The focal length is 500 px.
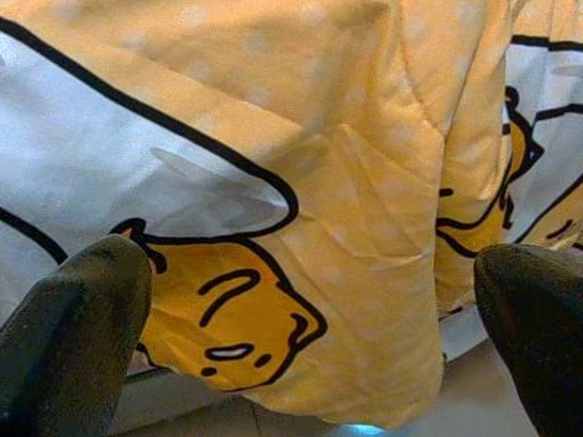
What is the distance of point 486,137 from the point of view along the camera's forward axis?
262mm

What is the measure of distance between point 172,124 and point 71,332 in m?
0.17

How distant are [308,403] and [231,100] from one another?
0.23 m

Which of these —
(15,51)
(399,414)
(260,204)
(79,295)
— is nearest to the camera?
(79,295)

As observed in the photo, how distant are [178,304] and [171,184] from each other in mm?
100

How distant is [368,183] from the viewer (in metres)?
0.26

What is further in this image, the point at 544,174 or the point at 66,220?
the point at 544,174

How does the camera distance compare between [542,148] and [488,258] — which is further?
[542,148]

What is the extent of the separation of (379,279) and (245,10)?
0.16 m

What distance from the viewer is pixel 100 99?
0.22 m

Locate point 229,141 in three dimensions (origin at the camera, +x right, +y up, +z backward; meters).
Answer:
(-0.029, 0.036, -0.234)

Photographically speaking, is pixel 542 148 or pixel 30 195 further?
pixel 542 148

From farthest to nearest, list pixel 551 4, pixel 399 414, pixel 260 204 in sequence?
pixel 399 414 > pixel 551 4 > pixel 260 204

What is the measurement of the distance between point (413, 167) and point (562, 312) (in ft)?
0.58

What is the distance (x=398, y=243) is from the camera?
27.0cm

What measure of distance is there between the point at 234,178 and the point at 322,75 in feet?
0.21

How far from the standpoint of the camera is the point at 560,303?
7.6 centimetres

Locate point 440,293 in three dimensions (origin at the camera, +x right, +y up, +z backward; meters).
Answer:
(0.103, -0.052, -0.353)

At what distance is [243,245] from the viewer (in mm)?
285

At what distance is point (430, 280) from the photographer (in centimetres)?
29.6

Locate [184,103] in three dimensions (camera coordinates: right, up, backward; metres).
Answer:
(-0.049, 0.053, -0.227)

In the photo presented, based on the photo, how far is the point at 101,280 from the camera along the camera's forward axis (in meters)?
0.08

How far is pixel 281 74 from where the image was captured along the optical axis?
23.1 centimetres
